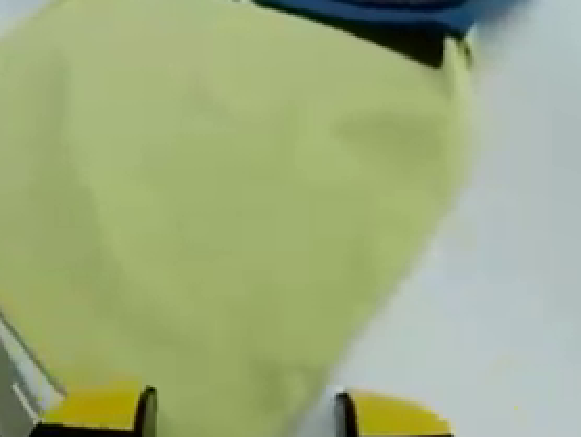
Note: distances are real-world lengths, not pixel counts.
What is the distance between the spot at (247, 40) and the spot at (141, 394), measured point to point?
Close to 19.5 cm.

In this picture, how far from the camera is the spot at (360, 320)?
I'd say 13.4 cm.

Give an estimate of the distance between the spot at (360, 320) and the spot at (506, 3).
About 23.9 cm.

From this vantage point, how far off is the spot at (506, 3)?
About 24.5 cm.

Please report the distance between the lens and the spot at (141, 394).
Around 9.4 cm.

